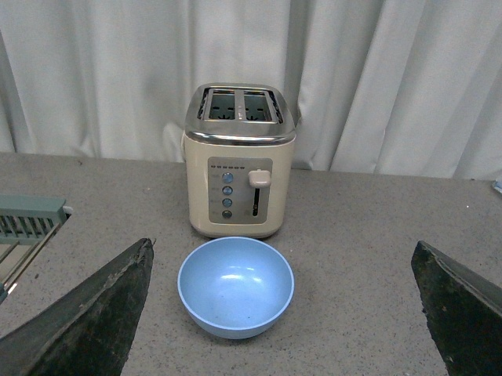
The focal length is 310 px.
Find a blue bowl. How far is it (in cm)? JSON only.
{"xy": [236, 282], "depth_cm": 42.3}
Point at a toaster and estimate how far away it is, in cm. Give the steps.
Position in the image: (248, 180)
Edges: (185, 159), (291, 161)
Size in pixels = sqrt((291 - 185)^2 + (161 - 159)^2) = 106 px
Physical size ≈ 14.3 cm
Distance = focal length * physical size / size in pixels = 310 * 14.3 / 106 = 41.8 cm
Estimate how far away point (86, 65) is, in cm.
61.0
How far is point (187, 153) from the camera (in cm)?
42.4
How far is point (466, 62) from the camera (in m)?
0.568
